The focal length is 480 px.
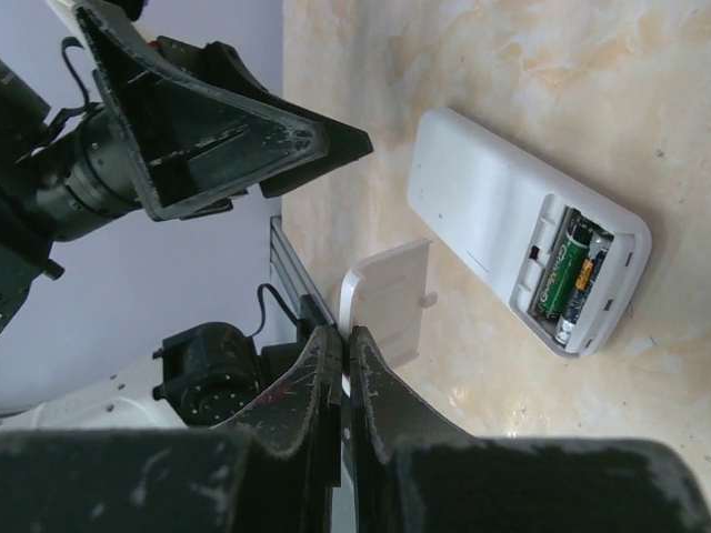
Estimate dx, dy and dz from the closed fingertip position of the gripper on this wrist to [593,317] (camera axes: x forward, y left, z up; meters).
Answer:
(0.005, -0.080, 0.005)

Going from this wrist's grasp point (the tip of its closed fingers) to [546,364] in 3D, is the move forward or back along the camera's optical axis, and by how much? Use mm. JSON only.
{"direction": "forward", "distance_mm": 45}

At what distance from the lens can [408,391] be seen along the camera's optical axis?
0.093 m

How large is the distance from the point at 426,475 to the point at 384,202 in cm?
30.4

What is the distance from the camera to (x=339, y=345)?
124mm

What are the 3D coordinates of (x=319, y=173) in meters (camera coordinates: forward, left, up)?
(0.290, 0.022, 0.056)

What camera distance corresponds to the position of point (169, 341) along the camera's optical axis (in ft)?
1.416

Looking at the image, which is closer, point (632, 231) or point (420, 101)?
point (632, 231)

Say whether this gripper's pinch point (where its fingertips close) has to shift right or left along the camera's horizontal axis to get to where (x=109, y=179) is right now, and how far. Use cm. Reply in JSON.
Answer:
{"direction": "left", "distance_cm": 13.4}

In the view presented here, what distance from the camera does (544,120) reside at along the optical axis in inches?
7.19

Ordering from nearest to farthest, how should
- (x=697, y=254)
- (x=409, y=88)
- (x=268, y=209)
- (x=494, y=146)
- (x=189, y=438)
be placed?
(x=189, y=438), (x=697, y=254), (x=494, y=146), (x=409, y=88), (x=268, y=209)

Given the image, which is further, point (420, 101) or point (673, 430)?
point (420, 101)

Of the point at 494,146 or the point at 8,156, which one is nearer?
the point at 494,146

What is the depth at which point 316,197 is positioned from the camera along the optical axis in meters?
0.490

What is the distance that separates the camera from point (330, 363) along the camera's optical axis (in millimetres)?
108

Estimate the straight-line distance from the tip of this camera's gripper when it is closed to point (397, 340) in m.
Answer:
0.017

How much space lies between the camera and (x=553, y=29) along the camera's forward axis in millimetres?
174

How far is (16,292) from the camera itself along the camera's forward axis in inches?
11.53

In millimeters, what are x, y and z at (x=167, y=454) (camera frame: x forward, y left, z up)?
(33, 13, -13)

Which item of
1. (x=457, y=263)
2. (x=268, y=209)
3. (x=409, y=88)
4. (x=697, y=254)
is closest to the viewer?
(x=697, y=254)

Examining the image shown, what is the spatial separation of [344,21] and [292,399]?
13.92 inches

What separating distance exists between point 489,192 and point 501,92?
0.048 metres

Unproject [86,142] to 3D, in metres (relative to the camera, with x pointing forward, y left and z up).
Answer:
(0.262, 0.147, 0.068)

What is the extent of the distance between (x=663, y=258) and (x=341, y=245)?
30.5 cm

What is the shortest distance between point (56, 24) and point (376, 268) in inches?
23.19

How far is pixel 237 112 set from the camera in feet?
0.702

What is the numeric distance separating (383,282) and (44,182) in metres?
0.237
